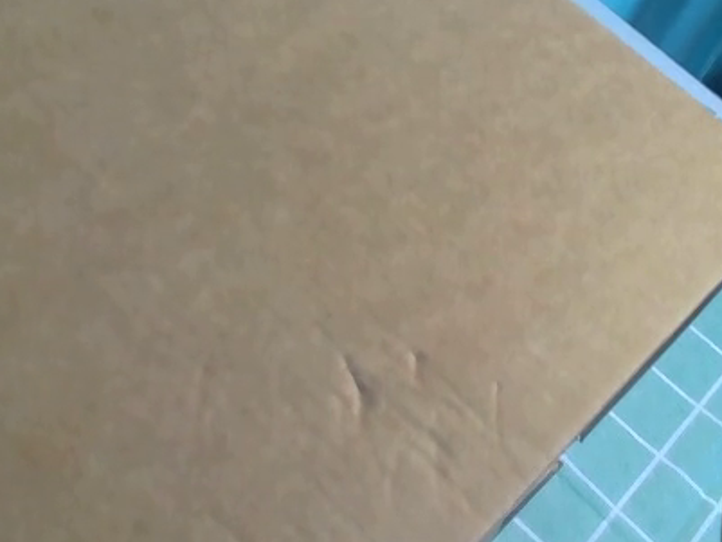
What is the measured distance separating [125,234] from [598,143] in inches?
4.71

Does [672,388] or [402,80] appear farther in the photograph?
[672,388]

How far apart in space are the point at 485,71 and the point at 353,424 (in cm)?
10.9

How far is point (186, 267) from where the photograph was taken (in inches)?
8.18

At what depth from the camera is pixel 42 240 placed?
7.96 inches

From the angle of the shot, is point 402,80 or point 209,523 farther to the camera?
point 402,80

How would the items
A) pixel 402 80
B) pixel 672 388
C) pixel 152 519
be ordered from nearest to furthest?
pixel 152 519 → pixel 402 80 → pixel 672 388

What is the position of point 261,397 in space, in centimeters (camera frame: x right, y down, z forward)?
(-1.8, 2.2, 19.6)

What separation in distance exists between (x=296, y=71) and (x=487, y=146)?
47 millimetres

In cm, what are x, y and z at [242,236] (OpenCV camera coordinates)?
(-2.3, -0.7, 21.6)

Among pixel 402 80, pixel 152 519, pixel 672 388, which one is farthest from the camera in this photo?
pixel 672 388

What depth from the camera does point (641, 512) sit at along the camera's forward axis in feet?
1.769

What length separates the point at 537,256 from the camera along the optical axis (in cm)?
23.6

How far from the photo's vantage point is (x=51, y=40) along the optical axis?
23.2 centimetres

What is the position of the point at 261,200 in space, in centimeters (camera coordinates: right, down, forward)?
(-2.0, -1.4, 22.3)

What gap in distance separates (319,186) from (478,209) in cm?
3.6

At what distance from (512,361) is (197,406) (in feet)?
0.209

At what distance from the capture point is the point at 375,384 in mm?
204

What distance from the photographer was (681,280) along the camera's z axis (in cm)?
24.5

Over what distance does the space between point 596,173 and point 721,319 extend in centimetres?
40.6

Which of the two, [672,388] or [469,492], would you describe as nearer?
[469,492]

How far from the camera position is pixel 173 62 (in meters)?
0.238

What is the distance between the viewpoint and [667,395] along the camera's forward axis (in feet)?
1.923
